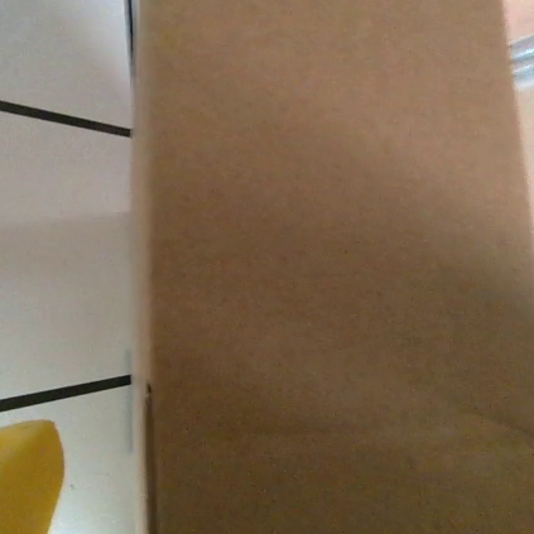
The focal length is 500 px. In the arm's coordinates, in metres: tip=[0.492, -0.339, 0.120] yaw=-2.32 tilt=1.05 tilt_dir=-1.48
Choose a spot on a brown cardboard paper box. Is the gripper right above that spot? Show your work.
Brown cardboard paper box: at (341, 347)
Spot straight below the gripper: (18, 418)
Gap right in the image: about -0.021 m (measured in the arm's xy plane; from this camera angle, the point appears right of the landing spot)
Gap up in the image: about 0.015 m
Image right, in the arm's axes = (cos(yaw), sin(yaw)) = (cos(-2.32), sin(-2.32)) = (-0.681, -0.732)
Image up, in the arm's axes = (-sin(yaw), cos(yaw)) = (0.732, -0.681)
Move = gap right * image right + gap up * image up = -0.021 * (-0.681, -0.732) + 0.015 * (0.732, -0.681) = (0.025, 0.005) m
Target = tip + move = (0.492, -0.339) + (0.025, 0.005) = (0.517, -0.334) m
Length of the move = sqrt(0.025^2 + 0.005^2) = 0.025 m
Lined up (within 0.02 m)? 0.025 >= 0.02, so no
